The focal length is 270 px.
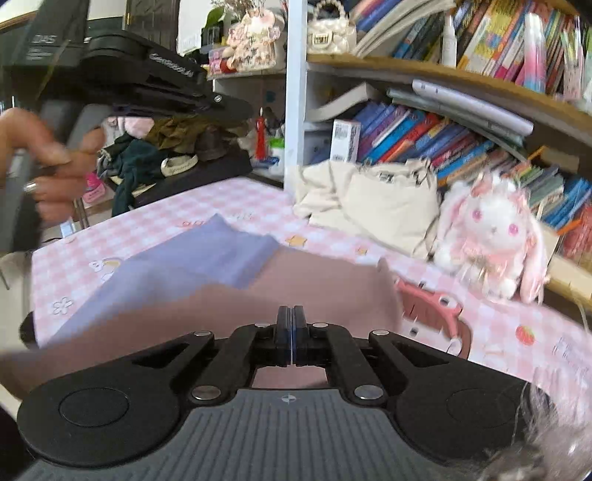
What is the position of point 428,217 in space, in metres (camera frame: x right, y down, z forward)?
(0.249, -0.051, 0.438)

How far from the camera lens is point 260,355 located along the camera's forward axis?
0.304 ft

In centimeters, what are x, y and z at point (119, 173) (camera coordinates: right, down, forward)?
(-53.2, -23.3, 74.3)

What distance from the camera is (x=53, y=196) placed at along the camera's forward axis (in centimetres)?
13.0

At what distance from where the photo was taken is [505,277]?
32.6cm

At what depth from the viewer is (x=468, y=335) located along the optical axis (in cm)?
29.1

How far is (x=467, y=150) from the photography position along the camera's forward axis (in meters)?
0.424

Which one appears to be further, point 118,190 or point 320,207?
point 118,190

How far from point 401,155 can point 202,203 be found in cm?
45.5

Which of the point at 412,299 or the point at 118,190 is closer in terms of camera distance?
the point at 412,299

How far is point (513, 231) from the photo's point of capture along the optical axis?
0.297 metres

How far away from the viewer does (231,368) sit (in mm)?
69

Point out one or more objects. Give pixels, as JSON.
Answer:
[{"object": "sweater", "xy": [229, 285]}]

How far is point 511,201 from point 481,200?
0.050 metres

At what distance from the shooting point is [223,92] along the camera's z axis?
0.843 meters

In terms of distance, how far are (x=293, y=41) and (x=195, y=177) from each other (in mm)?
422

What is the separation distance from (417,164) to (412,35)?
0.900 feet

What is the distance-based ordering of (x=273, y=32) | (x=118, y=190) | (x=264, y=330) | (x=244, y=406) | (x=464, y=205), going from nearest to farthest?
(x=244, y=406)
(x=264, y=330)
(x=464, y=205)
(x=273, y=32)
(x=118, y=190)
